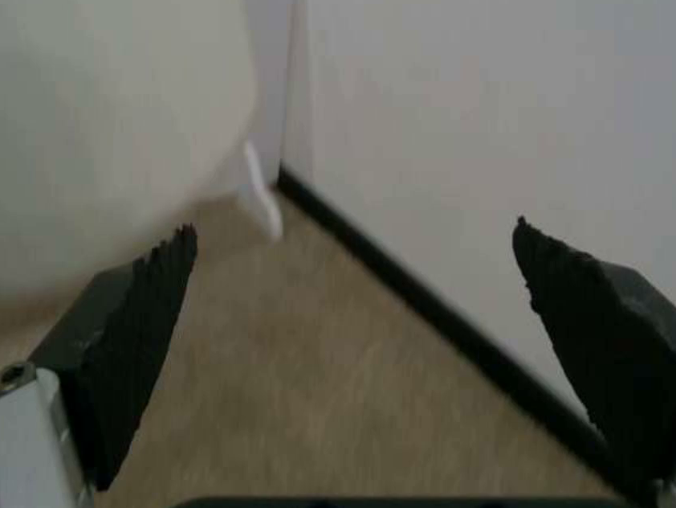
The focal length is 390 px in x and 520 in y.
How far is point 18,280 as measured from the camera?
0.535 meters

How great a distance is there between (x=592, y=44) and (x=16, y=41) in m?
0.635

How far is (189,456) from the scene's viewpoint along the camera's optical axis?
1.564 feet

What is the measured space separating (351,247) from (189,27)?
420 mm

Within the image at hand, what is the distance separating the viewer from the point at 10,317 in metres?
0.552

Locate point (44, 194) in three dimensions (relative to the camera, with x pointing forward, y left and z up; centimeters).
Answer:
(51.6, 40.3, 6.1)

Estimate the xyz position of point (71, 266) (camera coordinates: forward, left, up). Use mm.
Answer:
(584, 411, -14)

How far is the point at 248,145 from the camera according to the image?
74.7 centimetres

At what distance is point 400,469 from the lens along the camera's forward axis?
1.739 ft

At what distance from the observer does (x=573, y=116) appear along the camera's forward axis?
0.418 meters

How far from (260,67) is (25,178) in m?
0.369

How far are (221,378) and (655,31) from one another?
0.577 meters

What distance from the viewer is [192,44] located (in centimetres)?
57.5

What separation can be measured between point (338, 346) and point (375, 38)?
37.0 cm

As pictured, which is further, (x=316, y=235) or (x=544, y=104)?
(x=316, y=235)

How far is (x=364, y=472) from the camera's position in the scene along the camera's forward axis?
1.696 ft

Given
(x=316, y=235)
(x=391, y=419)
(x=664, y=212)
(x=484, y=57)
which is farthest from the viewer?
(x=316, y=235)

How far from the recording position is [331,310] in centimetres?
71.5

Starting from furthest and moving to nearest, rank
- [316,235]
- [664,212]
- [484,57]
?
[316,235], [484,57], [664,212]

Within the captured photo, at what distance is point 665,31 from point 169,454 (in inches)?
24.07

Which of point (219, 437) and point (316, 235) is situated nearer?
point (219, 437)

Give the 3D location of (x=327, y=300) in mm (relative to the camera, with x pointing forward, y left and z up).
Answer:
(732, 22, -64)

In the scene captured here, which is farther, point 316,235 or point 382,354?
point 316,235
